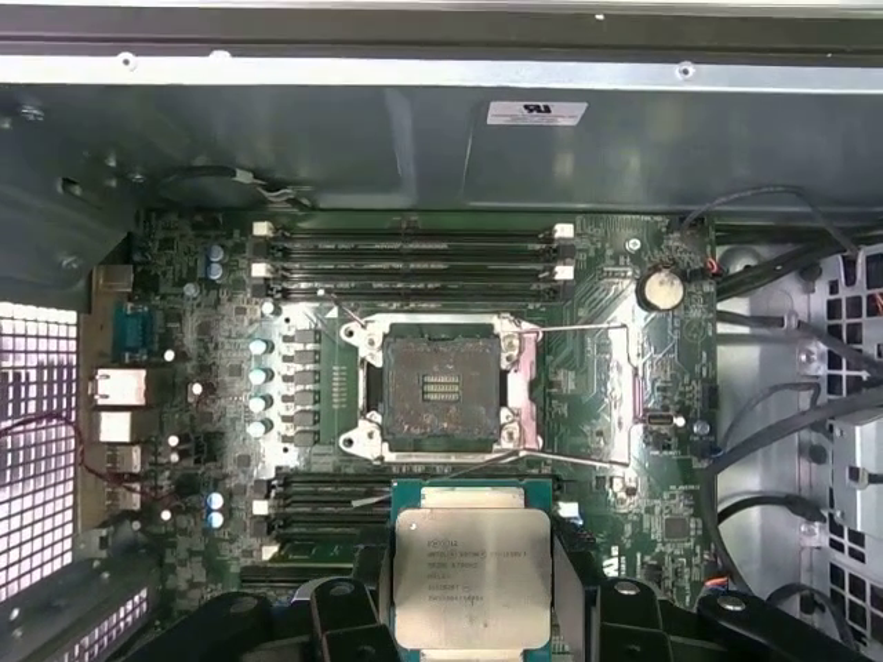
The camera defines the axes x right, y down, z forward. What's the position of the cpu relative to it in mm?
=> 8, 60, 144
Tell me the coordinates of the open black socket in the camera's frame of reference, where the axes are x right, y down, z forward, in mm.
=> 0, 26, 278
